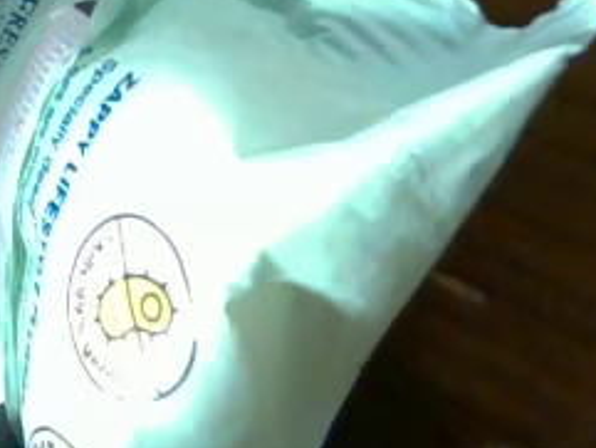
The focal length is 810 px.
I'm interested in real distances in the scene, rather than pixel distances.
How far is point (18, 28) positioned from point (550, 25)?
0.182ft

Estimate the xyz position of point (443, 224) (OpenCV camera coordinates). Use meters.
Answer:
(0.011, 0.000, 0.067)

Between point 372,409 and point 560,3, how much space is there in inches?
1.74

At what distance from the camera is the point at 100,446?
71 mm

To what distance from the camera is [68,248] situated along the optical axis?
0.073m

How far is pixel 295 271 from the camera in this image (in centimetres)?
6.6

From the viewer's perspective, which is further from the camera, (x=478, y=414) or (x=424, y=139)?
(x=478, y=414)

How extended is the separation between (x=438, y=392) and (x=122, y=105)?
4.2cm

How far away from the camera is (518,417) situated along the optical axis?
8.2 cm

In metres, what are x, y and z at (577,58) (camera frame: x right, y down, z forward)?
(0.024, -0.015, 0.076)

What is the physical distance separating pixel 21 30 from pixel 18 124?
13 mm

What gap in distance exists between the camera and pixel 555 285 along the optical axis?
0.260ft

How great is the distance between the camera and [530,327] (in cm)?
8.1

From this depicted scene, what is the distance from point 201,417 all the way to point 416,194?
0.082 feet

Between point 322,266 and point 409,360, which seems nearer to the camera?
point 322,266

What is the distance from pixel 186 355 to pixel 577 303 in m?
0.035

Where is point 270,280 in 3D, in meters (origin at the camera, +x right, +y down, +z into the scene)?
(-0.002, 0.004, 0.066)

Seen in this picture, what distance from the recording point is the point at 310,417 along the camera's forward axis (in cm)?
6.9

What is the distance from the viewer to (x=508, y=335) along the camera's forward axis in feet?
0.269

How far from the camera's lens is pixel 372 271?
0.067 meters
